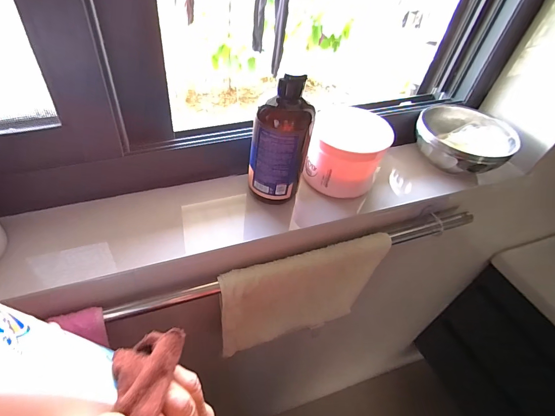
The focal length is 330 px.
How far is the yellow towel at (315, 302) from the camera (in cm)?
49.2
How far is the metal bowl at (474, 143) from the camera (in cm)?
49.3
